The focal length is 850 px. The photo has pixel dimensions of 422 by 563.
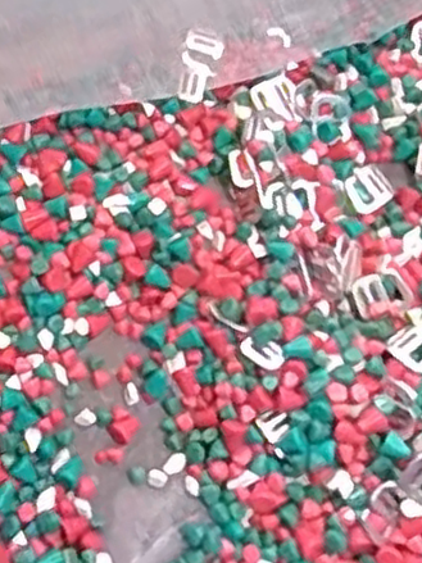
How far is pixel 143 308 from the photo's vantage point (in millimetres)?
521

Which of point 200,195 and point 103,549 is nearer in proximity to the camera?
point 103,549

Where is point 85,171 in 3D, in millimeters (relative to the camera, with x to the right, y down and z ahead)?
(-80, -70, 531)

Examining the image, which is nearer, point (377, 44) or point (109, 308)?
point (109, 308)

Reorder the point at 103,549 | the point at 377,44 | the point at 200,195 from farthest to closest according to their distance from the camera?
the point at 377,44 > the point at 200,195 > the point at 103,549

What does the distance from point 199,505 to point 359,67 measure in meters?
0.31

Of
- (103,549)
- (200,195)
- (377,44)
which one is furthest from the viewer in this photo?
(377,44)

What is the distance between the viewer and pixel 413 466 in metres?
0.49

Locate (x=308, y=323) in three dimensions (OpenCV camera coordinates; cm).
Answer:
(5.8, 2.4, 52.7)

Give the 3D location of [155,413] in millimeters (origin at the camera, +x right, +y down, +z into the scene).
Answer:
(-33, 77, 514)

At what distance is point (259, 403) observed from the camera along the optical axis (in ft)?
1.65

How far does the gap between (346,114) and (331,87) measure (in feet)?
0.07

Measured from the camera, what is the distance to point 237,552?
0.49m

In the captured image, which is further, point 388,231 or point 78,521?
point 388,231

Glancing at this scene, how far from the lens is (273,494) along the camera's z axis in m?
0.50

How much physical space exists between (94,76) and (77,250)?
12.4 centimetres

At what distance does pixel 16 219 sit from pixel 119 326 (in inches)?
3.62

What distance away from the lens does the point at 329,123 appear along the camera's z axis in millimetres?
556

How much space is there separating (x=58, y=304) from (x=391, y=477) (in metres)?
0.21

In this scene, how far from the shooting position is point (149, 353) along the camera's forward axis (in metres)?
0.52

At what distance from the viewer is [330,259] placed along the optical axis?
1.714ft

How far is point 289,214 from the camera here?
535 millimetres

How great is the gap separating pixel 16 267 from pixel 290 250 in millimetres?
169
